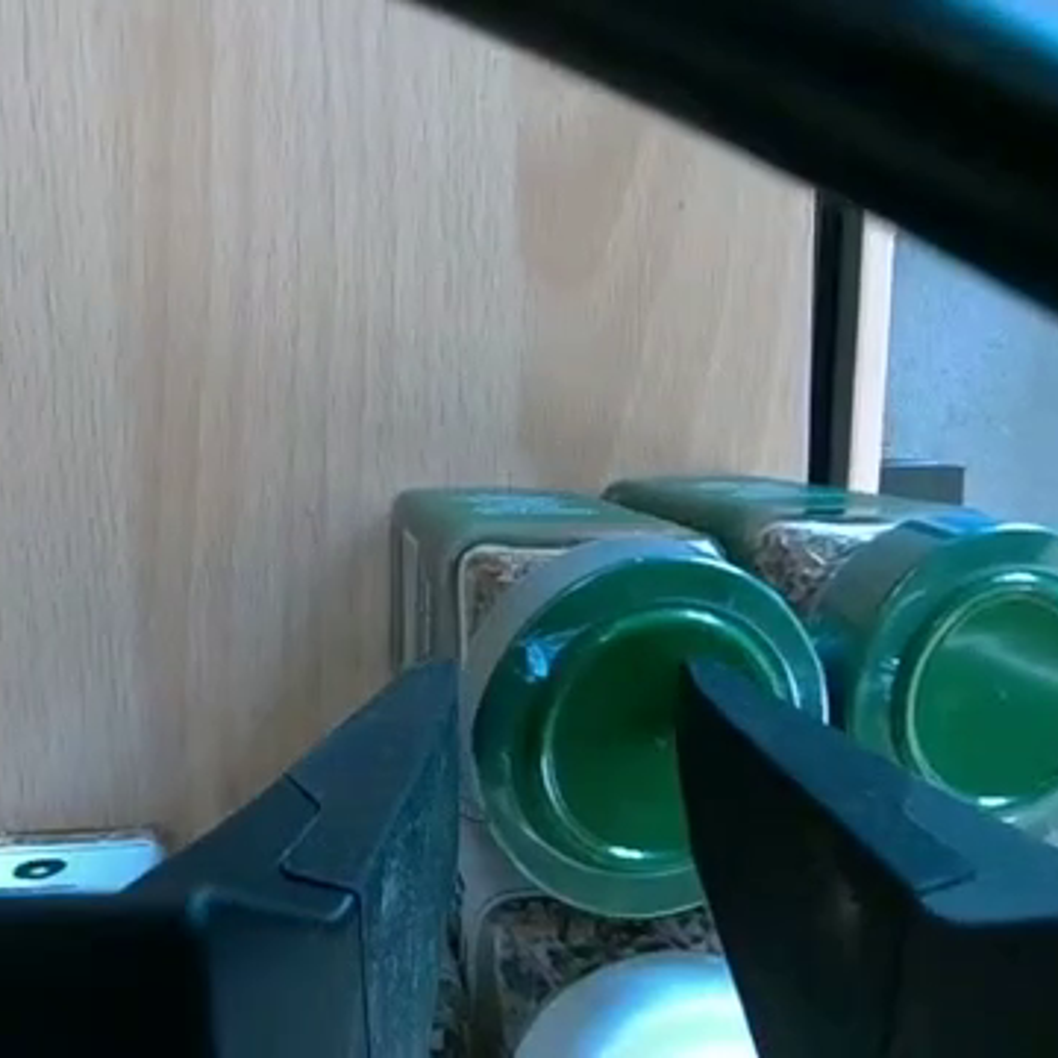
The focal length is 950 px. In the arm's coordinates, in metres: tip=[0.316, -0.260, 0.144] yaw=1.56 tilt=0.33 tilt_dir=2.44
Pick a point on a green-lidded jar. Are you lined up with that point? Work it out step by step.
Green-lidded jar: at (639, 733)
Where the gripper would land: (575, 694)
Gap right in the image ≈ 0.007 m
Gap up in the image ≈ -0.004 m
Image right, in the arm's axes = (cos(yaw), sin(yaw)) = (cos(1.56), sin(1.56)) = (0.011, 1.000)
Image up, in the arm's axes = (-sin(yaw), cos(yaw)) = (-1.000, 0.011)
Move = gap right × image right + gap up × image up = 0.007 × (0.011, 1.000) + (-0.004) × (-1.000, 0.011) = (0.004, 0.007) m
Goal = tip + move = (0.316, -0.260) + (0.004, 0.007) = (0.320, -0.253) m
Length of the move = √(0.004² + 0.007²) = 0.008 m
Lined up (within 0.02 m)? 0.008 < 0.02, so yes
